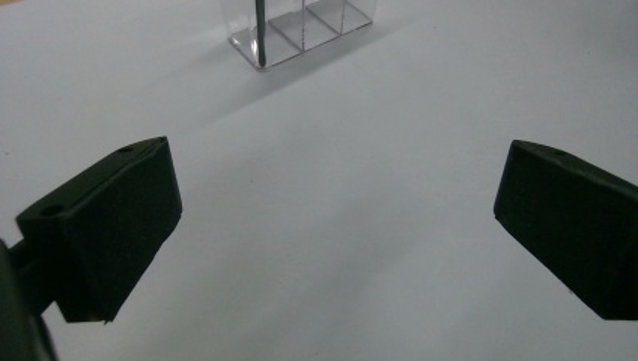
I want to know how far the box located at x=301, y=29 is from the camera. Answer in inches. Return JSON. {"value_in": 10.1}
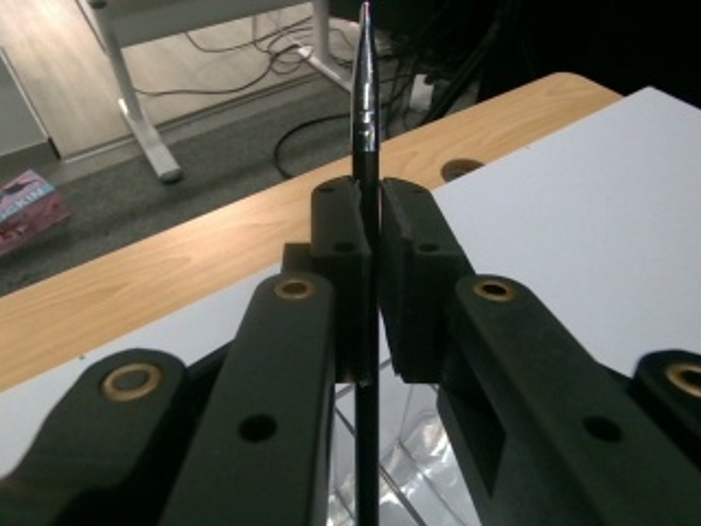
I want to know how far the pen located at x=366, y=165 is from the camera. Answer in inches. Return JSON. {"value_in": 4.3}
